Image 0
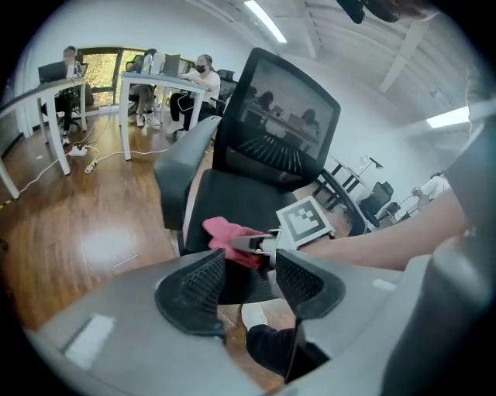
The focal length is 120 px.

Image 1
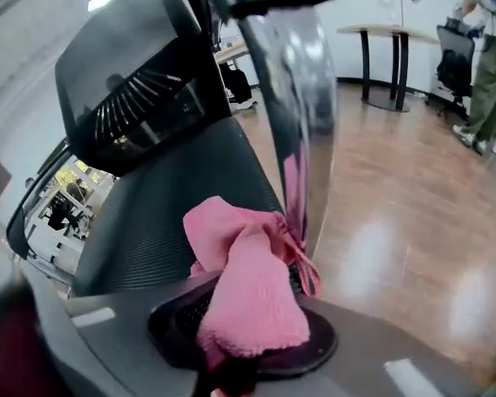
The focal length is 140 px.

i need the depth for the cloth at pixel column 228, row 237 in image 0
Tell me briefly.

I'd say 24.1 cm.

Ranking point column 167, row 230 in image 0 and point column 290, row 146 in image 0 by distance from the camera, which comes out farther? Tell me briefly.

Point column 167, row 230 in image 0, I'd say.

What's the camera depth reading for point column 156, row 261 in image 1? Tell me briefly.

Roughly 14.2 cm.

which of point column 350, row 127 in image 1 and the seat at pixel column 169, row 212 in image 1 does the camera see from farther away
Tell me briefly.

Point column 350, row 127 in image 1 is farther.

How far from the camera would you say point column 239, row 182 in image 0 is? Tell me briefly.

About 48.0 cm.

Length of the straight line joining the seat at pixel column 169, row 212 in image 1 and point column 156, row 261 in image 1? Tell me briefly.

7.0 cm

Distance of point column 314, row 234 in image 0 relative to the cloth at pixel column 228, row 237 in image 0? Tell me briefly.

Approximately 16.8 cm.

